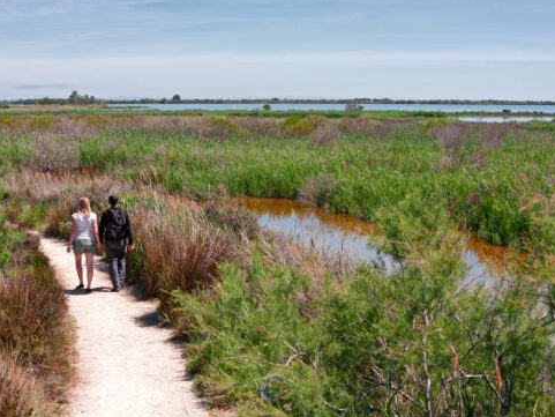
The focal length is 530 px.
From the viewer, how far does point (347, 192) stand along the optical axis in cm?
1625

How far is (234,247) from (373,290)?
4.79 m

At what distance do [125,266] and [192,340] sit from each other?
2.99 m

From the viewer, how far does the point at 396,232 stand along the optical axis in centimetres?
381

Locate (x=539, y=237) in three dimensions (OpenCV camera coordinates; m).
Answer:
(1.84, 0.20, 3.82)

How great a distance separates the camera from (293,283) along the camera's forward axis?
4.42 m

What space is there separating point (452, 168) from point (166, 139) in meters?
14.3

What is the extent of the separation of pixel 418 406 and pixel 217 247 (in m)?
4.87

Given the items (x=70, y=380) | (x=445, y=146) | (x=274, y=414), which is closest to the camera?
(x=274, y=414)

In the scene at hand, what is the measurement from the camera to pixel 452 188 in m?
14.8

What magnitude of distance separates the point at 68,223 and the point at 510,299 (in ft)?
34.0

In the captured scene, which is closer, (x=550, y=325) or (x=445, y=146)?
(x=550, y=325)

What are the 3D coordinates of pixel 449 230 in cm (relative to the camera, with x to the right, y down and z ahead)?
(118, 15, 371)

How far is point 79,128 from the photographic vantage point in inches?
1272

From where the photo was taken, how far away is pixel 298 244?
23.8ft

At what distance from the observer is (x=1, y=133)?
2696cm

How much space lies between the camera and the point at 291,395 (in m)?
3.16

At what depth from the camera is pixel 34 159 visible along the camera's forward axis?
21413 mm

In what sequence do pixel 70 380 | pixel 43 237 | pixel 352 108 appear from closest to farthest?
pixel 70 380
pixel 43 237
pixel 352 108

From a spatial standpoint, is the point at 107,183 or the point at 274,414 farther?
the point at 107,183

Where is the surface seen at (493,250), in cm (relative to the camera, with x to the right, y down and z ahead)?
(502, 97, 1258)

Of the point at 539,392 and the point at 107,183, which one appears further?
the point at 107,183

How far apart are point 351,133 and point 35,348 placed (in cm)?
3042
